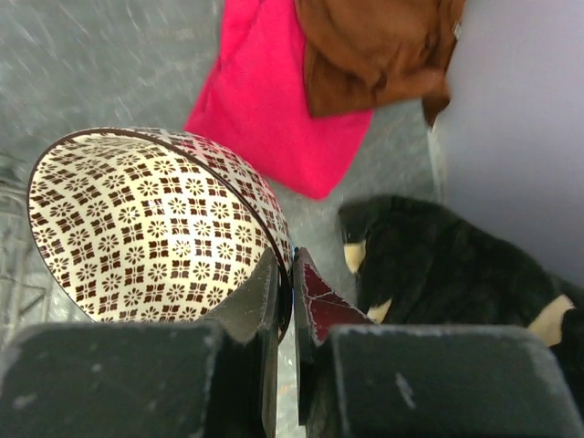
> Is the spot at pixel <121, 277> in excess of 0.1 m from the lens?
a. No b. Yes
b.
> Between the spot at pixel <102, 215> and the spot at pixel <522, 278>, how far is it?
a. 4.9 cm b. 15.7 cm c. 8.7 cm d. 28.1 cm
d.
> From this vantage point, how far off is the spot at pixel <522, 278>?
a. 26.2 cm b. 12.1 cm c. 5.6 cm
a.
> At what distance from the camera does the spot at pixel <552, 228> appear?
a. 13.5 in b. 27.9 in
a.
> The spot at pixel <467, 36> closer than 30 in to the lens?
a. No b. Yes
b.
